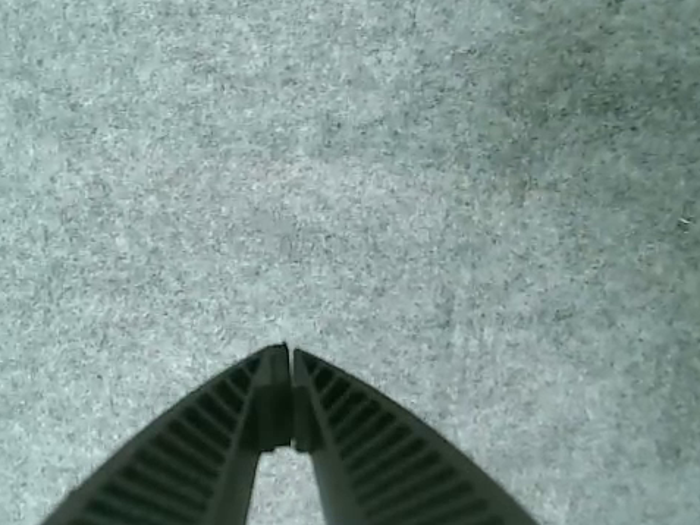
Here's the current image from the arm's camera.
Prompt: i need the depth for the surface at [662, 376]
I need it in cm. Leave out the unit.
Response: 25.6

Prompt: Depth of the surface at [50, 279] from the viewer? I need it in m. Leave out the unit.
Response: 0.286

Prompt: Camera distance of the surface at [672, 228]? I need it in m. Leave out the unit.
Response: 0.251

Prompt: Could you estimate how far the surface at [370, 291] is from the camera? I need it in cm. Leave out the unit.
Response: 26.8

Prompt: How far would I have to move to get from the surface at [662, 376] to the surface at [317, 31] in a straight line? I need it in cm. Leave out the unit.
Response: 18.8

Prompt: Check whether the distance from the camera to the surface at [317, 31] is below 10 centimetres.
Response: No.

